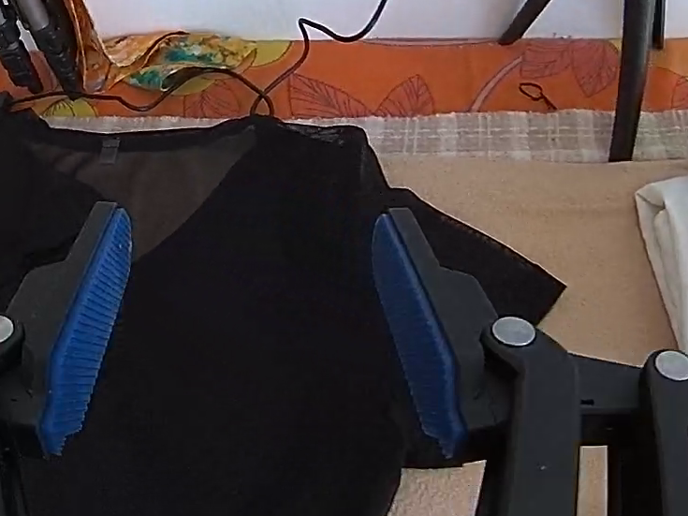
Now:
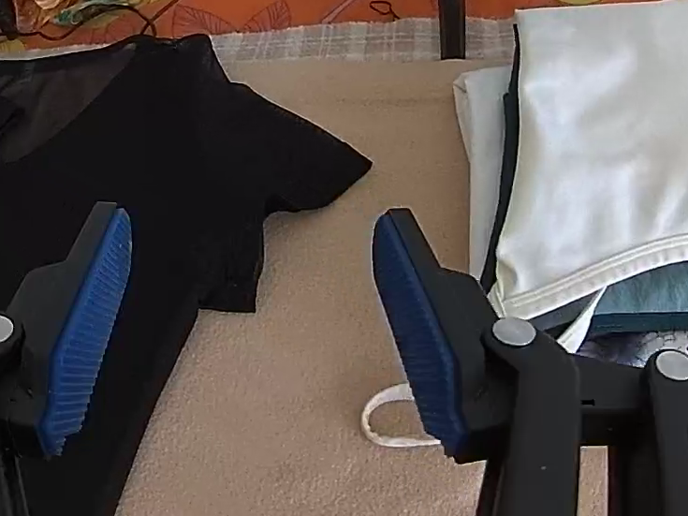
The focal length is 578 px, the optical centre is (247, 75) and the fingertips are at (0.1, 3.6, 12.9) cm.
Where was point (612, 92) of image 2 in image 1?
out of view
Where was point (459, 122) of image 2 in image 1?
[644, 236]
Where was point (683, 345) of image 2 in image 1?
out of view
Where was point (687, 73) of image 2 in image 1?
out of view
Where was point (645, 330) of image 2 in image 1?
out of view
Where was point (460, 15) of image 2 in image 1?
[636, 112]
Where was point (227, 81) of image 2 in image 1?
[387, 186]
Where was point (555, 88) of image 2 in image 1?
out of view
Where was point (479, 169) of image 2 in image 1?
out of view
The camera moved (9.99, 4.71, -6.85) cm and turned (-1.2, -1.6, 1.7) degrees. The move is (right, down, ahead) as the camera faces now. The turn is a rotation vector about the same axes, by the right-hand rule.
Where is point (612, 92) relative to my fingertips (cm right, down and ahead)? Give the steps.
In image 1: out of view, so can't triangulate
Depth by eye ≈ 22.7 cm
Right of the camera ≈ 16.7 cm
Down from the camera ≈ 0.8 cm
From the fingertips = (right, down, depth) − fingertips = (16.7, 0.8, 22.7) − (0.1, 3.6, 12.9) = (16.6, -2.8, 9.8) cm
Would closing now pinch that exact spot? no
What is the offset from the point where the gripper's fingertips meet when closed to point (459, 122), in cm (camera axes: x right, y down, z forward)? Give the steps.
In image 1: (644, 236)
Lens distortion: too large to triangulate
Depth by eye ≈ 30.9 cm
Right of the camera ≈ 11.9 cm
Down from the camera ≈ 2.6 cm
From the fingertips = (right, down, depth) − fingertips = (11.9, 2.6, 30.9) − (0.1, 3.6, 12.9) = (11.8, -1.0, 18.0) cm
Would closing now pinch that exact spot? no
